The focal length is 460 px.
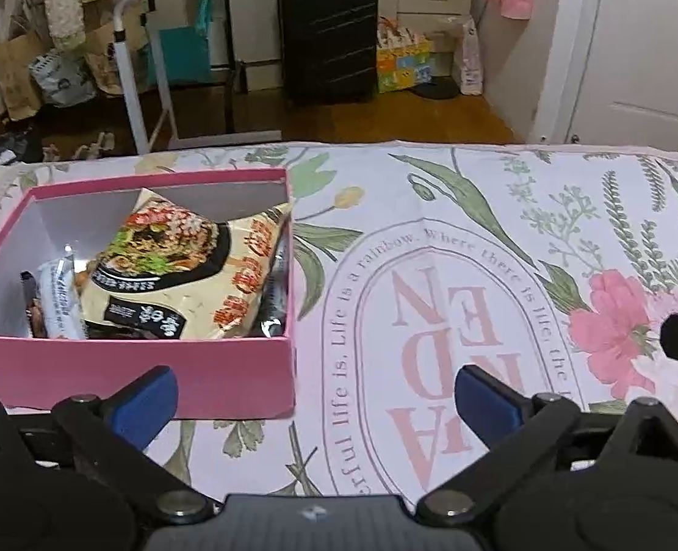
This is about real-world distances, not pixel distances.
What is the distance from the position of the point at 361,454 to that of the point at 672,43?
171.0 centimetres

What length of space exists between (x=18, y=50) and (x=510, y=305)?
5.793 ft

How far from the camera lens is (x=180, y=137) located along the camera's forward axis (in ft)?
4.715

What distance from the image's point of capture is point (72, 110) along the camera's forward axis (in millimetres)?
1506

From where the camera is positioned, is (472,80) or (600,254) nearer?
(600,254)

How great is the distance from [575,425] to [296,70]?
1.694 meters

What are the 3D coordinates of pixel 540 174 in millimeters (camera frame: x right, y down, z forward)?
(294, -145, 607)

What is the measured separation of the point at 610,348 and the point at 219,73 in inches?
60.63

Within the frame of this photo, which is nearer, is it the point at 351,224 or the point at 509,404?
the point at 509,404

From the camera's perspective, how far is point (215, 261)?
1.089 feet

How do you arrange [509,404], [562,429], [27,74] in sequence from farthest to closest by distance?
[27,74]
[509,404]
[562,429]

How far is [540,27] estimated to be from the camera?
4.089ft

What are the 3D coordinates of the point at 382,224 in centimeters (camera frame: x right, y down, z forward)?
(5.0, -5.8, 52.5)

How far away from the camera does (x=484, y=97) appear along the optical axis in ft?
5.890

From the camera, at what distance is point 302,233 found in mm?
517

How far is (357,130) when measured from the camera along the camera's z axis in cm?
155.6

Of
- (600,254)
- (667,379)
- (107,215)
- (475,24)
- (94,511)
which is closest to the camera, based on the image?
(94,511)

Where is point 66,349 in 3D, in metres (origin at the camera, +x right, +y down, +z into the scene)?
(-0.189, 0.053, 0.275)

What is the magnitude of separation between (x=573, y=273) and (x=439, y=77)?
1.649 metres

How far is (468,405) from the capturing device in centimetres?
13.0

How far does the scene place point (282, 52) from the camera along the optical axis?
1522 mm

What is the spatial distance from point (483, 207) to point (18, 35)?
1772mm

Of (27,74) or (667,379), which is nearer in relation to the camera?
(667,379)
